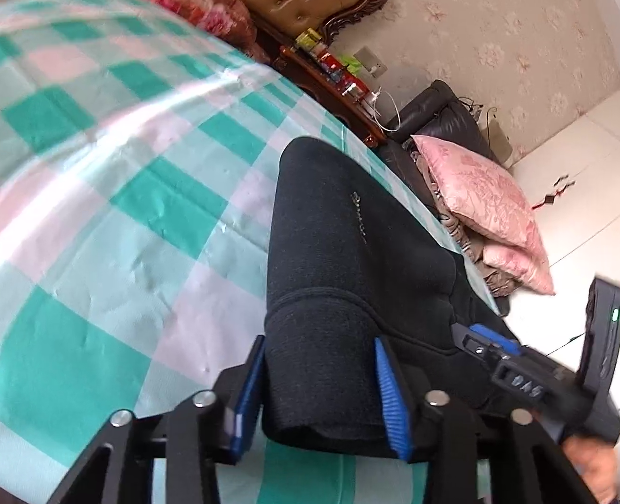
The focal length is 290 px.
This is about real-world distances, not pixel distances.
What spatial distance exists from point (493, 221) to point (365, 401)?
38.74 inches

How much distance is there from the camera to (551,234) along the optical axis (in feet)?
3.939

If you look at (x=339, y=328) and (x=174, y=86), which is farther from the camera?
(x=174, y=86)

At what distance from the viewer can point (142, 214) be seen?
0.397ft

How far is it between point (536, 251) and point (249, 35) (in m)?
1.373

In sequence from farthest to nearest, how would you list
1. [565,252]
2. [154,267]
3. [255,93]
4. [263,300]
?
[565,252]
[255,93]
[263,300]
[154,267]

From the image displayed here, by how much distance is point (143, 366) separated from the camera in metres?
0.086

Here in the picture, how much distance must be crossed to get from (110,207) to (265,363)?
9.7 centimetres

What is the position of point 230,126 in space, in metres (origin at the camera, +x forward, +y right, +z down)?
(0.222, -0.067, -0.106)

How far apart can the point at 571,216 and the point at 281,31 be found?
1783 mm

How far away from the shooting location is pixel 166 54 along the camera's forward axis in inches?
8.85

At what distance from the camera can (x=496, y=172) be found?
3.208 feet

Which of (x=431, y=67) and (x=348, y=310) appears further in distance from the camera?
(x=431, y=67)

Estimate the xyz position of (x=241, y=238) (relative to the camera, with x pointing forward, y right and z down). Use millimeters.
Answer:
(161, -38, -8)

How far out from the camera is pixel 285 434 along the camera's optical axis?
8.8 centimetres

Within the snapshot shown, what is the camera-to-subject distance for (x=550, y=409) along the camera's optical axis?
123 mm

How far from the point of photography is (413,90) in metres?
1.351

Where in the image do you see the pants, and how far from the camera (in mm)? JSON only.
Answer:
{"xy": [337, 244], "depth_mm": 143}
